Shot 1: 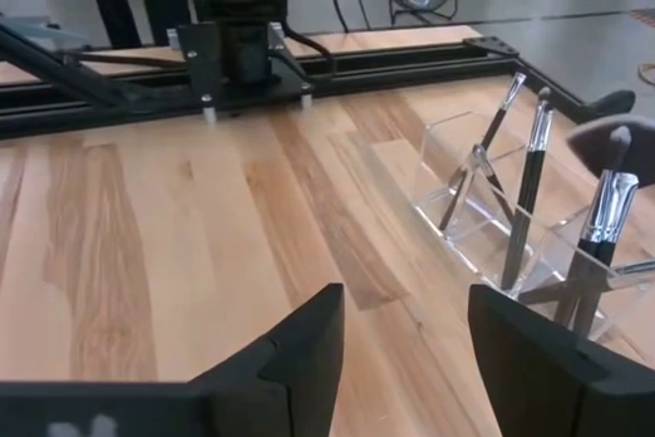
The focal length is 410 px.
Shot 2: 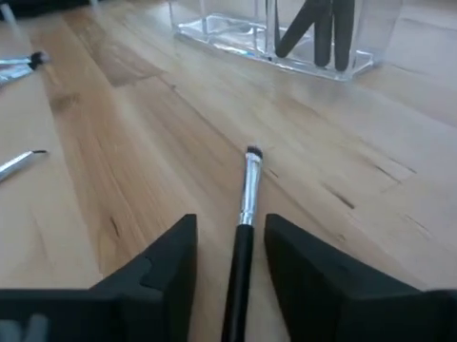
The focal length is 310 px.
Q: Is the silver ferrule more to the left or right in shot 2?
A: left
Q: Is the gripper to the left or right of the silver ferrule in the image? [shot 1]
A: left
